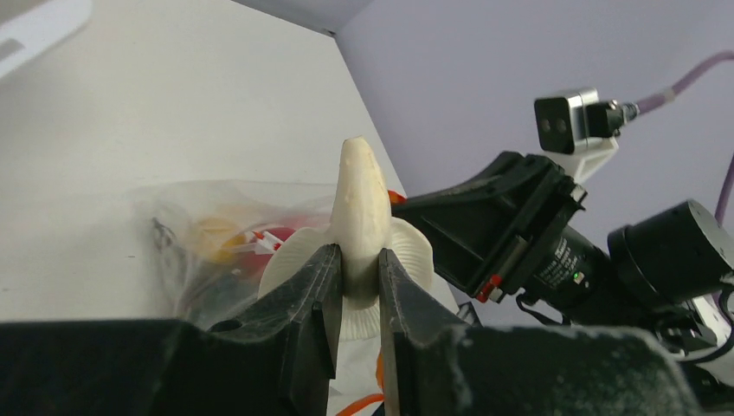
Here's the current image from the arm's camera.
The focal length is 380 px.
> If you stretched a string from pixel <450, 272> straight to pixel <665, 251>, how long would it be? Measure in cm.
Around 12.8 cm.
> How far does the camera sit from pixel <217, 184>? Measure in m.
Around 0.472 m.
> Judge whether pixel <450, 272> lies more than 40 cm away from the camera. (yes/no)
No.
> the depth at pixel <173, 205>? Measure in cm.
Around 41.5 cm.
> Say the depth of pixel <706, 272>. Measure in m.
Around 0.212 m.
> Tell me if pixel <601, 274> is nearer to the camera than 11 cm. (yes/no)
No.
